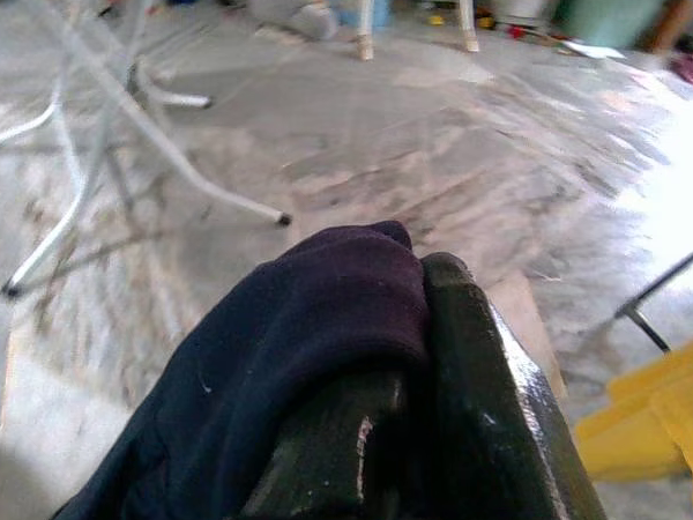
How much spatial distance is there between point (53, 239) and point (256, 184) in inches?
18.61

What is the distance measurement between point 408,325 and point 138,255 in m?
1.04

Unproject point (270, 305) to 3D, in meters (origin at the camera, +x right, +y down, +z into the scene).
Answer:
(-0.013, 0.008, 0.079)

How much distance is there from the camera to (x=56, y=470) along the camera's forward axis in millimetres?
744

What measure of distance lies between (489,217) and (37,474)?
110.8 cm

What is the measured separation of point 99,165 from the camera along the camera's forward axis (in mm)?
890

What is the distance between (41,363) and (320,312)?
3.153 ft

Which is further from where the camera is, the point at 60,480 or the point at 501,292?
the point at 501,292

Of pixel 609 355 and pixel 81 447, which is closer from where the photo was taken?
pixel 81 447

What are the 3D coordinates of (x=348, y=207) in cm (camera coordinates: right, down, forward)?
(0.5, -13.6, 119.7)

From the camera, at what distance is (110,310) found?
3.012ft

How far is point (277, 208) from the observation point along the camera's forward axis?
1155 millimetres

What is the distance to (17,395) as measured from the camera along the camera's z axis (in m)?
0.80

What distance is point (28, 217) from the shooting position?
1019mm

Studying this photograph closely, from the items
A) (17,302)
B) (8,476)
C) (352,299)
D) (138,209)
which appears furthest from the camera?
(138,209)

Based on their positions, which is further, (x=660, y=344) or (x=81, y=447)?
(x=660, y=344)

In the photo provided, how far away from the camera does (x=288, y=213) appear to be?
1152 mm

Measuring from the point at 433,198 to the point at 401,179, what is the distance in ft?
0.34

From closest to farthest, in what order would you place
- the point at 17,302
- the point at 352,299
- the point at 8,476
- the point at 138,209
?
1. the point at 352,299
2. the point at 8,476
3. the point at 17,302
4. the point at 138,209

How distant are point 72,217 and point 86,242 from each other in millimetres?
97

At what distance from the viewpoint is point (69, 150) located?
3.225ft

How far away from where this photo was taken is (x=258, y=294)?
0.274ft

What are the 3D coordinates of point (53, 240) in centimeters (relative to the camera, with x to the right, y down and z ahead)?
(-57.1, -3.8, 91.0)
